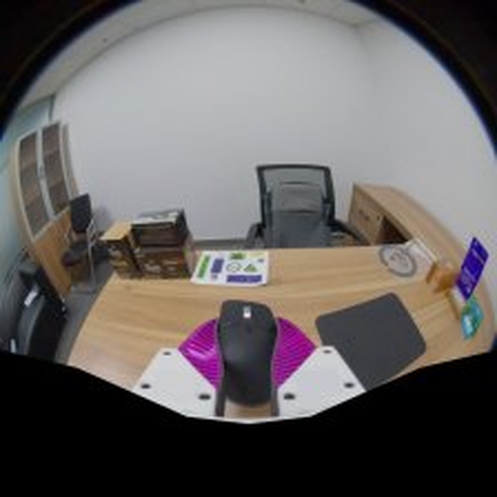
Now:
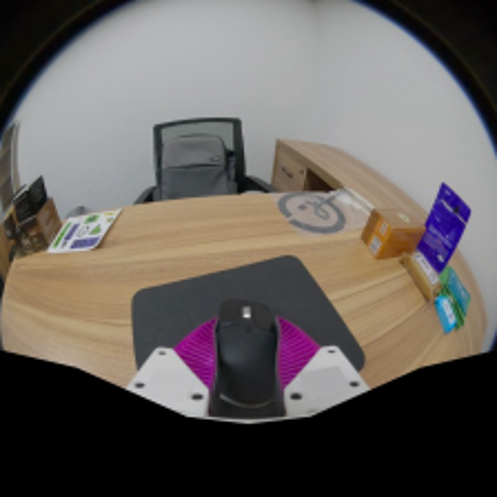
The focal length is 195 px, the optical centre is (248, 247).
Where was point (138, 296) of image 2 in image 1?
[319, 320]
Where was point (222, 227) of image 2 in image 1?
[353, 274]
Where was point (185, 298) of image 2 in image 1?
[348, 319]
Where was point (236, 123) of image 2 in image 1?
[326, 171]
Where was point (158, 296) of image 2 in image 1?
[332, 319]
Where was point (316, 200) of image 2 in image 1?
[399, 252]
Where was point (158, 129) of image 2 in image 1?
[260, 171]
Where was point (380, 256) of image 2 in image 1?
[435, 291]
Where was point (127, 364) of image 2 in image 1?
hidden
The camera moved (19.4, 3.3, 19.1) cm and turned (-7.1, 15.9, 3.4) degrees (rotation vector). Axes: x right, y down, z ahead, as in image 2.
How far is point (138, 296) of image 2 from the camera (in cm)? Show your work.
Same point in image 1: (319, 320)
Lens distortion: too large to triangulate
Depth ≈ 22.3 cm
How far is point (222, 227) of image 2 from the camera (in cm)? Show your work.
Same point in image 1: (353, 274)
Lens distortion: too large to triangulate
Depth ≈ 35.0 cm
